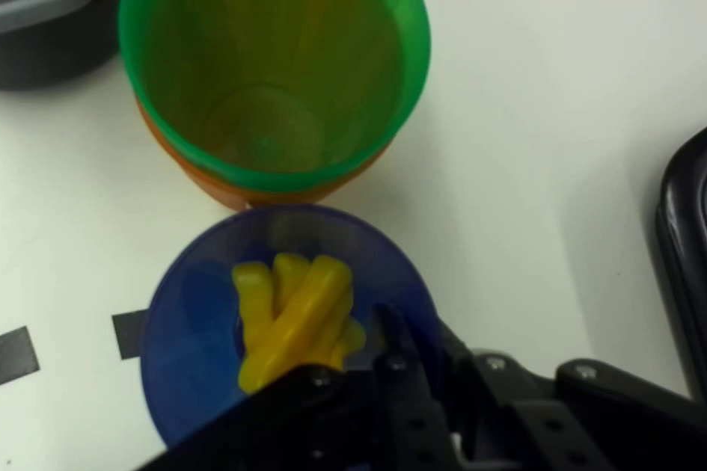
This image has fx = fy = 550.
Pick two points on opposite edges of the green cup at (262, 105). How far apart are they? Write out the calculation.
True size ≈ 6.8 cm
Edge pixels: (138, 105), (414, 105)
Size in the image = 414 - 138 = 276 px
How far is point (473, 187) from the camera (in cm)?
23.3
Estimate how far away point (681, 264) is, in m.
0.211
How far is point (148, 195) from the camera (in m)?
0.221
